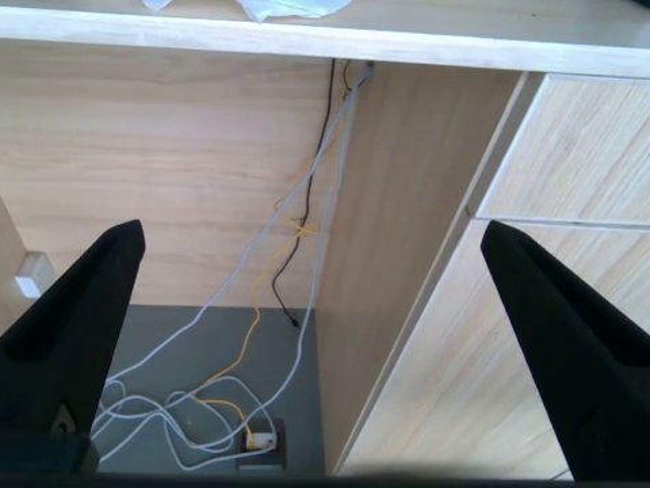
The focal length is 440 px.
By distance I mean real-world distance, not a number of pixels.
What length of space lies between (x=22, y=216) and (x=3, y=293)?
0.188 metres

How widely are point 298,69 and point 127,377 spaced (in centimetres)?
87.9

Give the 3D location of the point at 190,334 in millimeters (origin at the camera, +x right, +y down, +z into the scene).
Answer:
(-379, 257, 1246)

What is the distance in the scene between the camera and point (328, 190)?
101.8 centimetres

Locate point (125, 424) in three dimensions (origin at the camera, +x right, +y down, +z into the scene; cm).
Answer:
(-49.5, 45.1, 107.4)

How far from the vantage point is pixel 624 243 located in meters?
0.401

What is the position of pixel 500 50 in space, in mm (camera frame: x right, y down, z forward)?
(99, -109, 267)

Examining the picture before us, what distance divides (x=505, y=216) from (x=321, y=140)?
23.98 inches

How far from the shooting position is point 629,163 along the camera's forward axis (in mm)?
336

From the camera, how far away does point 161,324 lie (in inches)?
49.59

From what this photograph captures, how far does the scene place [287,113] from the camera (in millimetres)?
890

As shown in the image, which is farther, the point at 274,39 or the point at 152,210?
the point at 152,210

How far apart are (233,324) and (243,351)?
0.300 feet

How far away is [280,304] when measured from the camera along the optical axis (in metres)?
1.321

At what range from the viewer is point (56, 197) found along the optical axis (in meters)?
0.996

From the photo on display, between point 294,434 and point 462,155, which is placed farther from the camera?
point 294,434

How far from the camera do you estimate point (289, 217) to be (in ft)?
3.549

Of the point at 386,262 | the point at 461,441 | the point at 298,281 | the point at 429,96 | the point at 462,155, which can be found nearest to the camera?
the point at 462,155

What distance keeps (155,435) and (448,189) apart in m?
0.970

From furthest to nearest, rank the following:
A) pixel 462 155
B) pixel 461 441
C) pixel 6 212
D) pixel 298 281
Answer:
pixel 298 281 → pixel 6 212 → pixel 461 441 → pixel 462 155

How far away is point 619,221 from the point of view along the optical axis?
0.380 metres

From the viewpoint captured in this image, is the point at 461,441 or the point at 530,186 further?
the point at 461,441

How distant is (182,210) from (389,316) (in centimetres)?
63.5
